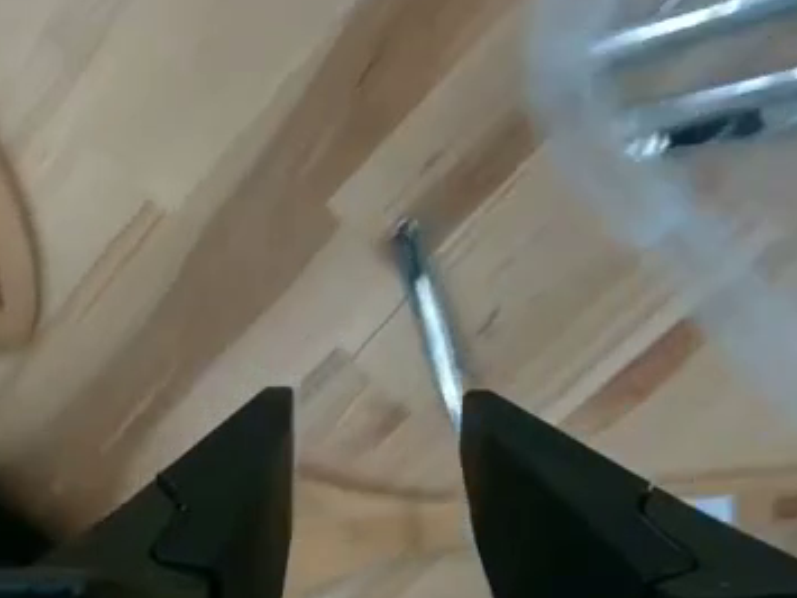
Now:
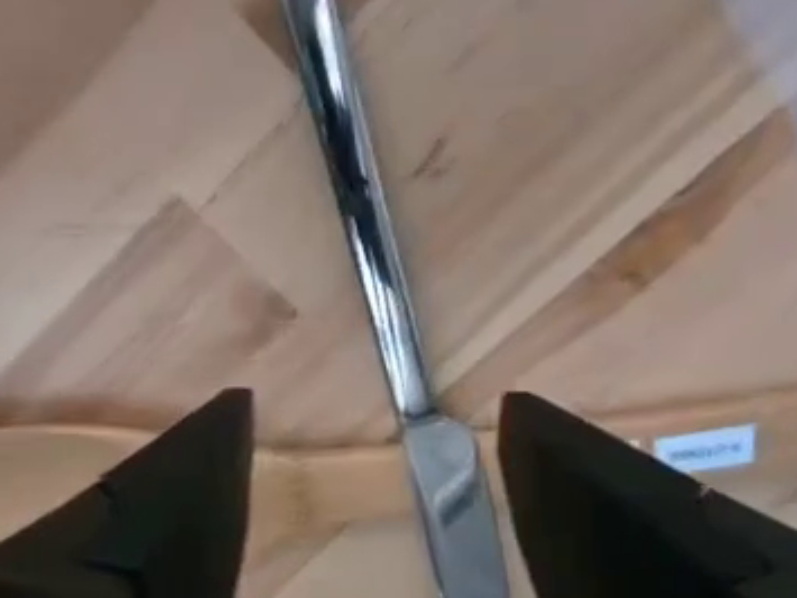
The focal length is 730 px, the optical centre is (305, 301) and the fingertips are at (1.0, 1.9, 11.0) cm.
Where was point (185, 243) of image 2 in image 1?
[344, 372]
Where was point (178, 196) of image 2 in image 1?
[341, 346]
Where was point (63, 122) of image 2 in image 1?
[277, 306]
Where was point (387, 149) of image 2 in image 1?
[461, 318]
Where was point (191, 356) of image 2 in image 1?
[346, 437]
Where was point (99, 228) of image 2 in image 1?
[296, 363]
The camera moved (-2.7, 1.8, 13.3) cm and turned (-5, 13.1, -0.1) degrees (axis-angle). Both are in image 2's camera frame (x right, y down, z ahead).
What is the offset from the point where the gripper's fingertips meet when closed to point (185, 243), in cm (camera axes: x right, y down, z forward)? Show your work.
In image 1: (344, 372)
Lens distortion: small
Corrected for the turn = (344, 372) rotated by (5, -13.1, 0.1) degrees = (176, 308)
Disparity in y = 308 - 243 = 65 px
Pixels from centre = 308 - 301 = 7 px
Depth = (focal length * move down - pixels from centre * move ahead) / disparity = (730 * 1.8 - 7 * 13.3) / 65 = (1314 - 93.1) / 65 = 1220.9 / 65 = 18.8 cm
Right of the camera = (x - centre x) * depth / focal length = (185 - 305) * 18.8 / 730 = -3.1 cm
Down from the camera = (y - centre y) * depth / focal length = (243 - 301) * 18.8 / 730 = -1.5 cm
From the fingertips = (right, down, depth) - fingertips = (-3.1, -1.5, 18.8) - (1.0, 1.9, 11.0) = (-4.1, -3.4, 7.8) cm
Is that point where the fingertips would close? no
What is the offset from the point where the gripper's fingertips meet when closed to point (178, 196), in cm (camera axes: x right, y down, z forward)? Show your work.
In image 1: (341, 346)
Lens distortion: small
Corrected for the turn = (341, 346) rotated by (5, -13.1, 0.1) degrees = (173, 282)
Disparity in y = 282 - 196 = 86 px
Pixels from centre = 282 - 301 = -19 px
Depth = (focal length * move down - pixels from centre * move ahead) / disparity = (730 * 1.8 - (-19) * 13.3) / 86 = (1314 - (-252.7)) / 86 = 1566.7 / 86 = 18.2 cm
Right of the camera = (x - centre x) * depth / focal length = (178 - 305) * 18.2 / 730 = -3.2 cm
Down from the camera = (y - centre y) * depth / focal length = (196 - 301) * 18.2 / 730 = -2.6 cm
From the fingertips = (right, down, depth) - fingertips = (-3.2, -2.6, 18.2) - (1.0, 1.9, 11.0) = (-4.2, -4.5, 7.2) cm
Is that point where the fingertips would close? no
